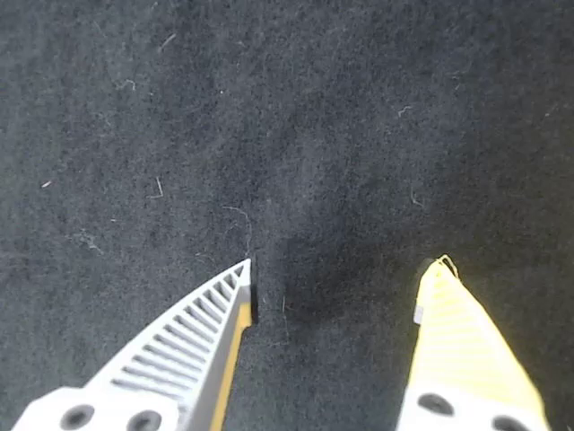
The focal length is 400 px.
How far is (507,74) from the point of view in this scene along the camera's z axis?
0.422 ft

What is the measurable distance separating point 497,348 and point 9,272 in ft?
0.591

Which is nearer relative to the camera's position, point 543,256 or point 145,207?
point 543,256

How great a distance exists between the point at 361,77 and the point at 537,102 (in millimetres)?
55

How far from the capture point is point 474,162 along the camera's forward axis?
0.429 feet

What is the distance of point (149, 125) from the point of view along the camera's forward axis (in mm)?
155

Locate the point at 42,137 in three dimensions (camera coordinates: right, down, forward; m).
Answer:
(-0.100, -0.033, 0.166)

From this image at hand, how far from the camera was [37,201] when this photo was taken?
0.545ft

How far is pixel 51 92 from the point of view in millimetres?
165

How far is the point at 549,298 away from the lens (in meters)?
0.126

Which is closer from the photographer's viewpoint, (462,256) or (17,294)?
(462,256)

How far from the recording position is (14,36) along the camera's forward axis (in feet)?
0.554

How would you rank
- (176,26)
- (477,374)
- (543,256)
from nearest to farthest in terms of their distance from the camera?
(477,374), (543,256), (176,26)

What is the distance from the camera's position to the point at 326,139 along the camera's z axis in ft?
0.462

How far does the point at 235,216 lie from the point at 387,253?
0.056 meters

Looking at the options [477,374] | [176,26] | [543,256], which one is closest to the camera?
[477,374]

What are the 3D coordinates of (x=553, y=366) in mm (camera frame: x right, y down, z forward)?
(83, 46, 126)

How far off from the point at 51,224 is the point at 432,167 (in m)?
0.148

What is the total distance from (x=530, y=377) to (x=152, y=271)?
13.4 cm

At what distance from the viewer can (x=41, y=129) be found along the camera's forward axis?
0.166m

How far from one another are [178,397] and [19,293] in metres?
0.125

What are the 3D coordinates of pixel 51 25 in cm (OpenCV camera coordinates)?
(-9.6, -7.8, 16.5)
